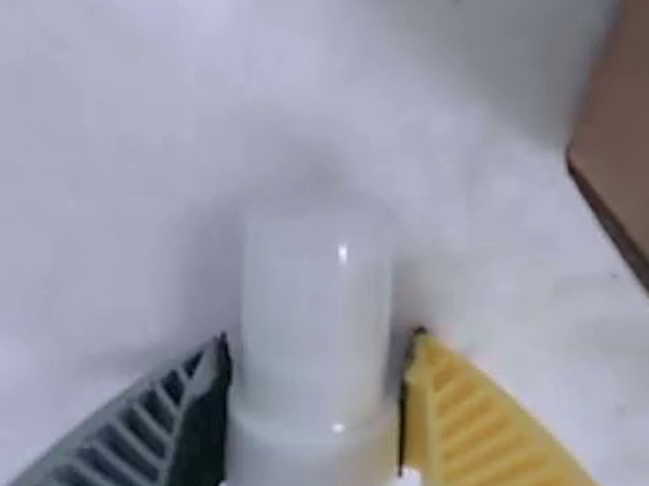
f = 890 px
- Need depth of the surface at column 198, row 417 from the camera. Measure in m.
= 0.109
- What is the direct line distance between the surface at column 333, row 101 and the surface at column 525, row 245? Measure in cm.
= 3.2
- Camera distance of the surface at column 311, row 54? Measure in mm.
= 108
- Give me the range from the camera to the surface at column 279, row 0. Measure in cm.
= 10.6
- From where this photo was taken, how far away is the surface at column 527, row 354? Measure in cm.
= 12.4
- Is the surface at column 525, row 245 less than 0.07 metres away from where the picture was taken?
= No.
